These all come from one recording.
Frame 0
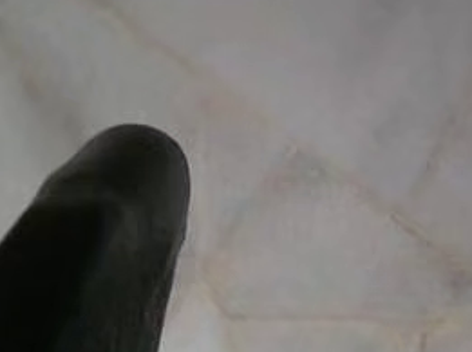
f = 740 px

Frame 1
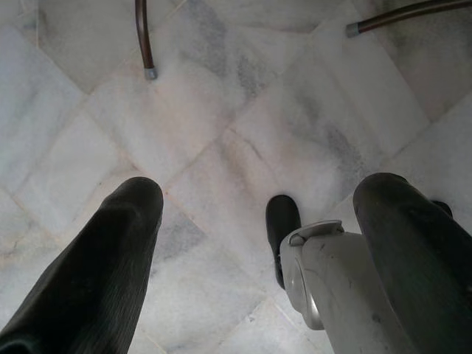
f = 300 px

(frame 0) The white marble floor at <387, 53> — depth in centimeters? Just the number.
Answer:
58.8
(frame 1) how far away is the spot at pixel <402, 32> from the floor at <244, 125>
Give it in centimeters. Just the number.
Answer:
36.8
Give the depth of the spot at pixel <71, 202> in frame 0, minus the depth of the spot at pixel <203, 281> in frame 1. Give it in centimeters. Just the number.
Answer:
-52.5
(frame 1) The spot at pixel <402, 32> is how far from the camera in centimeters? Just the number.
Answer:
59.3
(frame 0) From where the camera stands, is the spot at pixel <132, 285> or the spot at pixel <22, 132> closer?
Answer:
spot at pixel <132, 285>
